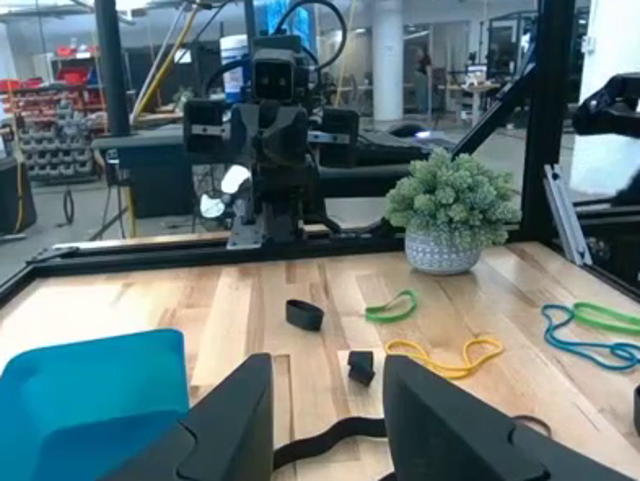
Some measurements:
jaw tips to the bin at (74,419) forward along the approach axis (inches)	7.8
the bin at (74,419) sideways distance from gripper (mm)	147 to the left
